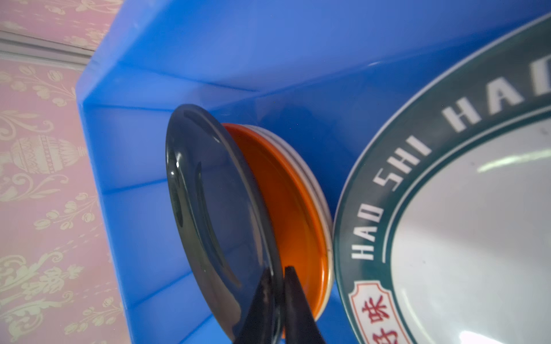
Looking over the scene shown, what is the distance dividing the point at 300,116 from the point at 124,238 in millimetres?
173

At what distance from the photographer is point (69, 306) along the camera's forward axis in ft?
1.58

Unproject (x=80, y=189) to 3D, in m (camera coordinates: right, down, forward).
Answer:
(-0.496, 0.050, 0.488)

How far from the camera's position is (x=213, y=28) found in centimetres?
6.0

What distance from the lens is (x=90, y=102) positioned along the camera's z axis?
5.40 inches

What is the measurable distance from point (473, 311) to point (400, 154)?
0.234 ft

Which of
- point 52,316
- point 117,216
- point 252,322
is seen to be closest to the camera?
point 252,322

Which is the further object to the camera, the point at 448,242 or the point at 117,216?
the point at 117,216

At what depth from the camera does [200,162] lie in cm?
13.3

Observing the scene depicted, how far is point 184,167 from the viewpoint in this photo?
15.0 cm

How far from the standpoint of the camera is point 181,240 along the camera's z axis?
183 mm

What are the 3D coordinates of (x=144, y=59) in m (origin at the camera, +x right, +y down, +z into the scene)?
(-0.053, -0.041, 0.078)

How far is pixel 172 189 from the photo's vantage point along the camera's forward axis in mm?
172

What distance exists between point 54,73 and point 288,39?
655 millimetres

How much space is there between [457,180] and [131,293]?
240 mm

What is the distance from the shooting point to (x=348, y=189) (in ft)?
0.32

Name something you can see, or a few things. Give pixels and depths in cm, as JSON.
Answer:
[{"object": "lettered-rim plate", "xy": [446, 208], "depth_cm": 8.3}, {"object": "orange plate", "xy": [292, 202], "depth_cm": 11.1}, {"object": "black plate", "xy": [208, 208], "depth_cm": 14.3}]

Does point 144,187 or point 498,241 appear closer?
point 498,241
